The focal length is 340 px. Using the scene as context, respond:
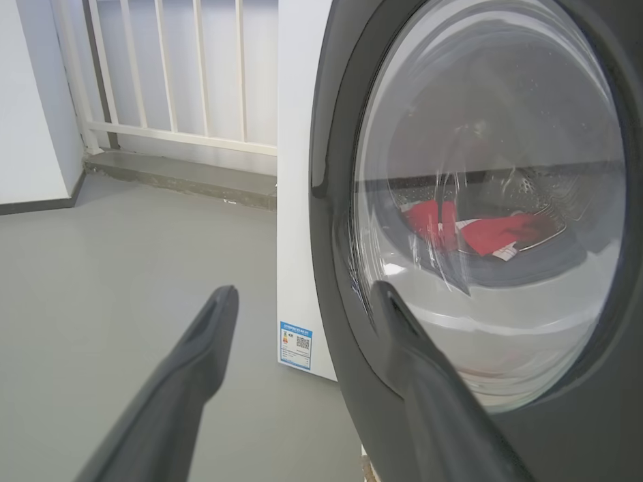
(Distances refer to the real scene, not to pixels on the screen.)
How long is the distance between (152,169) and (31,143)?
0.420 m

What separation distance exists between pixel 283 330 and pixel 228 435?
7.62 inches

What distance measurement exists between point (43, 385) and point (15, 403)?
4.9 centimetres

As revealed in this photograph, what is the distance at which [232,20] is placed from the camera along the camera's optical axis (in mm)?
1067

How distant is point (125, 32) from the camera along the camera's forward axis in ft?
3.826

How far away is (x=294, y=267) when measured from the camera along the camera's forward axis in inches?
21.43

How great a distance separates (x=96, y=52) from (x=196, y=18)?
1.552 feet

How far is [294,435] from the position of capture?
1.848ft

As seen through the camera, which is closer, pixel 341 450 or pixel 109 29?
pixel 341 450

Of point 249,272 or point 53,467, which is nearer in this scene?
point 53,467

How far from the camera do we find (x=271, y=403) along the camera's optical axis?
2.012ft

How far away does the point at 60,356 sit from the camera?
2.187 ft

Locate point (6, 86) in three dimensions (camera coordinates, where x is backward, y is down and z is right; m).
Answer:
(-1.019, -0.518, -1.052)

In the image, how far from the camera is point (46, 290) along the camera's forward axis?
33.20 inches

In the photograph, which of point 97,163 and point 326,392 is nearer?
point 326,392

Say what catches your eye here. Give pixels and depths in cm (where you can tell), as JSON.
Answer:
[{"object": "glass", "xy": [485, 232]}, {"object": "white railing", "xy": [167, 66], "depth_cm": 119.3}]

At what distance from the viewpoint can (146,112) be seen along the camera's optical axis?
4.360 ft

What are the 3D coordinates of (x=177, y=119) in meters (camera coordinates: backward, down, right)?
(-1.313, -0.492, -0.584)
